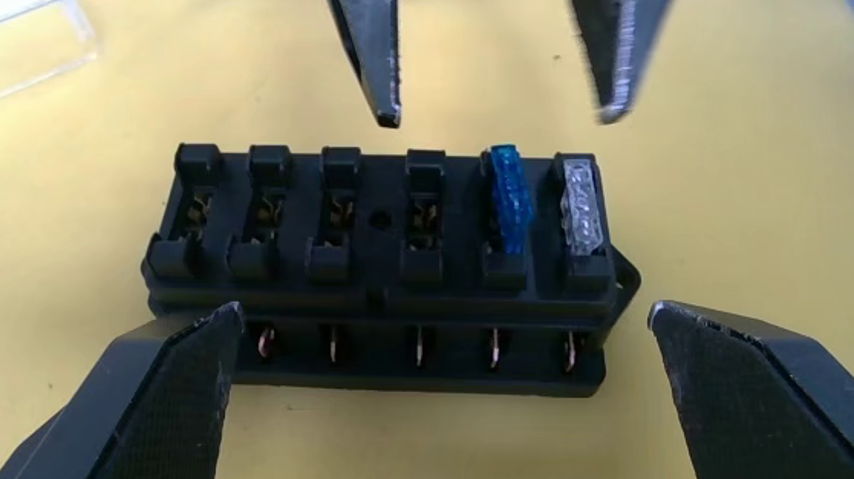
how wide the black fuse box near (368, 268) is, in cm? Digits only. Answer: 4.9
